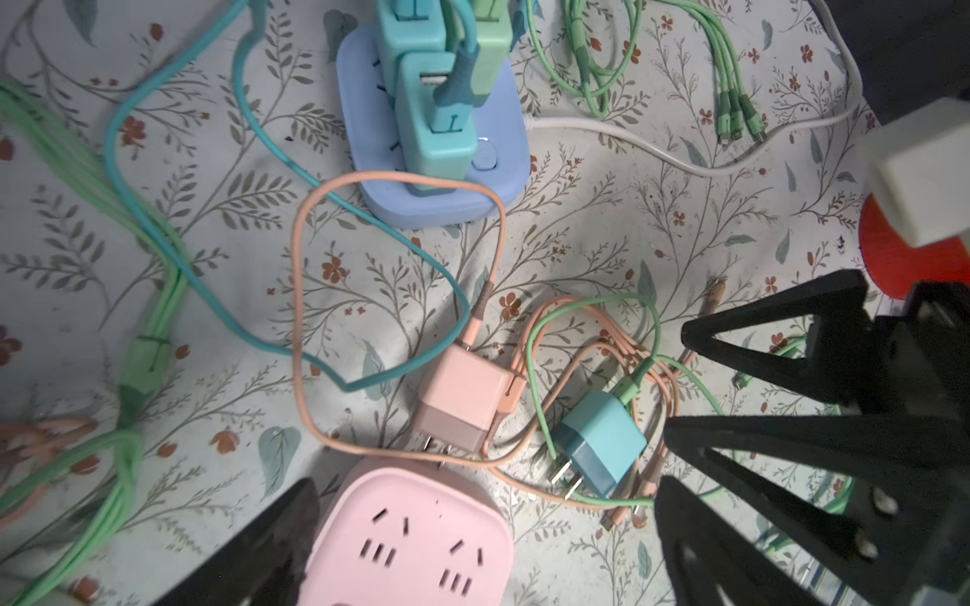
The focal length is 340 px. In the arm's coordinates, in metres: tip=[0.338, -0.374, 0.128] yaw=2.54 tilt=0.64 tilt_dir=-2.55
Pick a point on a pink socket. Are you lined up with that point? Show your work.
Pink socket: at (415, 541)
Spot straight below the gripper: (438, 428)
Error right in the image: about -0.011 m
Error up in the image: about -0.049 m
Image right, in the arm's axes = (cos(yaw), sin(yaw)) = (cos(2.54), sin(2.54)) = (-0.824, 0.566)
Image up, in the arm's axes = (-sin(yaw), cos(yaw)) = (-0.566, -0.824)
Move = error right * image right + error up * image up = -0.011 * (-0.824, 0.566) + (-0.049) * (-0.566, -0.824) = (0.037, 0.034) m
New position = tip + move = (0.338, -0.374) + (0.037, 0.034) = (0.375, -0.340) m
Distance to move = sqrt(0.037^2 + 0.034^2) = 0.050 m
Lined up (within 0.02 m)? 0.050 >= 0.02, so no
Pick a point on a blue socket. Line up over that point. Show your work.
Blue socket: at (446, 202)
Spot straight below the gripper: (438, 428)
Error right in the image: about 0.002 m
Error up in the image: about 0.110 m
Image right, in the arm's axes = (cos(yaw), sin(yaw)) = (cos(2.54), sin(2.54)) = (-0.824, 0.566)
Image up, in the arm's axes = (-sin(yaw), cos(yaw)) = (-0.566, -0.824)
Move = error right * image right + error up * image up = 0.002 * (-0.824, 0.566) + 0.110 * (-0.566, -0.824) = (-0.064, -0.090) m
New position = tip + move = (0.338, -0.374) + (-0.064, -0.090) = (0.274, -0.464) m
Distance to move = sqrt((-0.064)^2 + (-0.090)^2) = 0.110 m
Already lined up (within 0.02 m)? 0.110 >= 0.02, so no
